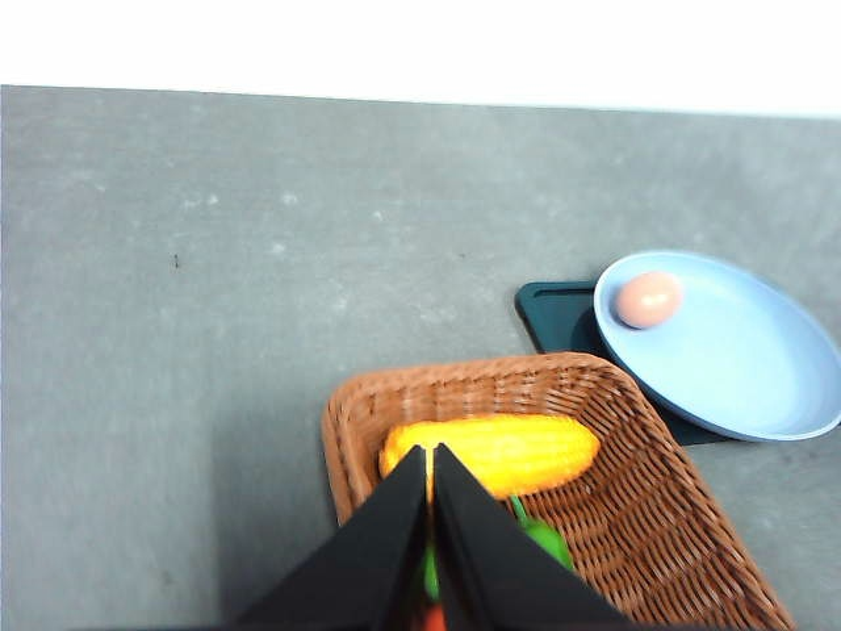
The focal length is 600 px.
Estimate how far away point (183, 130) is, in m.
0.609
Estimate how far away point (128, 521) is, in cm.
32.6
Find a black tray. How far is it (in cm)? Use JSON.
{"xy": [556, 309], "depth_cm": 51.4}
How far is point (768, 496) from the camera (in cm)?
41.9
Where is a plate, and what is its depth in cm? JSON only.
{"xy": [740, 362], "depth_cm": 50.6}
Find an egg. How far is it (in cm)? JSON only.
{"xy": [649, 299], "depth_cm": 48.7}
